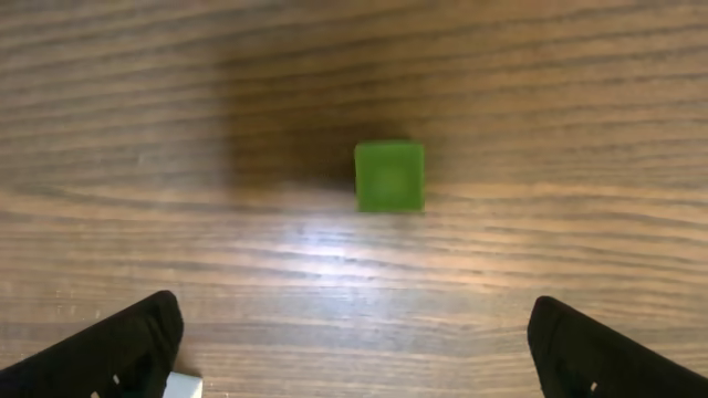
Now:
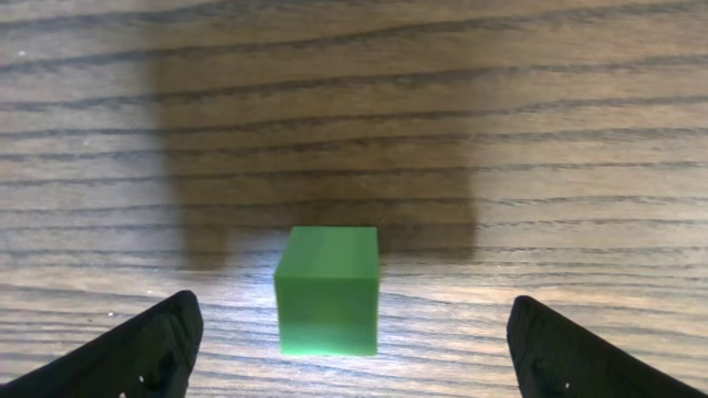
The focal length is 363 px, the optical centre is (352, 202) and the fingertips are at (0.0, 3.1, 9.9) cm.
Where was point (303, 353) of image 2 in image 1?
[373, 210]
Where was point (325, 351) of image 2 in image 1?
[388, 207]
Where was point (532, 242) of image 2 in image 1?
[524, 146]
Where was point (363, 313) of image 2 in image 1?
[411, 176]
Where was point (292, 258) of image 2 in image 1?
[362, 146]
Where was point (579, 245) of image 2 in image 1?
[558, 146]
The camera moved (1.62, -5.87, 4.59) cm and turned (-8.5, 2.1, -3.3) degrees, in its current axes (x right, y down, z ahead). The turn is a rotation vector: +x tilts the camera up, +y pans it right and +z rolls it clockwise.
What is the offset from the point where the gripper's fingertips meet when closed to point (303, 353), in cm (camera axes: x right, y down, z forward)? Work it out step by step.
In image 1: (373, 210)
Lens distortion: small
Corrected for the turn = (373, 210) rotated by (8.5, -2.1, 3.3) degrees = (361, 157)
Shift in y = 157 - 353 = -196 px
Pixels from centre = 157 - 202 = -45 px
Depth = (focal length × move down - pixels from centre × move ahead) / shift = (363 × (-5.87) - (-45) × 4.59) / (-196) = (-2130.81 - (-206.55)) / (-196) = -1924.26 / (-196) = 9.8 cm
Right of the camera = (x - centre x) × depth / focal length = (303 - 352) × 9.8 / 363 = -1.3 cm
Down from the camera = (y - centre y) × depth / focal length = (353 - 202) × 9.8 / 363 = 4.1 cm
From the fingertips = (right, down, depth) - fingertips = (-1.3, 4.1, 9.8) - (0.0, 3.1, 9.9) = (-1.3, 1.0, -0.1) cm
Would the fingertips close on that exact spot? yes
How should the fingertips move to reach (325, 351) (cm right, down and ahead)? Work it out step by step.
In image 1: (388, 207)
Lens distortion: small
Corrected for the turn = (388, 207) rotated by (8.5, -2.1, 3.3) degrees = (376, 155)
Shift in y = 155 - 351 = -196 px
Pixels from centre = 155 - 202 = -47 px
Depth = (focal length × move down - pixels from centre × move ahead) / shift = (363 × (-5.87) - (-47) × 4.59) / (-196) = (-2130.81 - (-215.73)) / (-196) = -1915.08 / (-196) = 9.8 cm
Right of the camera = (x - centre x) × depth / focal length = (325 - 352) × 9.8 / 363 = -0.7 cm
Down from the camera = (y - centre y) × depth / focal length = (351 - 202) × 9.8 / 363 = 4.0 cm
From the fingertips = (right, down, depth) - fingertips = (-0.7, 4.0, 9.8) - (0.0, 3.1, 9.9) = (-0.7, 0.9, -0.1) cm
Would the fingertips close on that exact spot? yes
